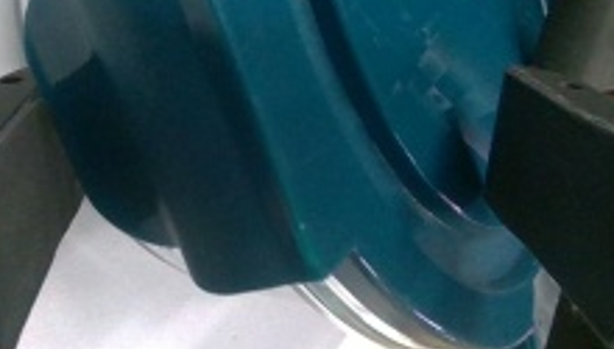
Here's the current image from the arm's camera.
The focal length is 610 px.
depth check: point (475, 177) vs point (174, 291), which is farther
point (174, 291)
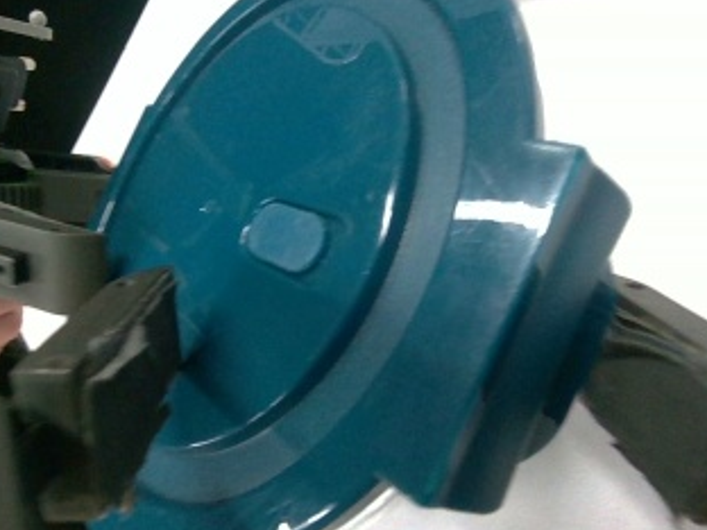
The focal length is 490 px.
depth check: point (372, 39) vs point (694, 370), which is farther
point (372, 39)
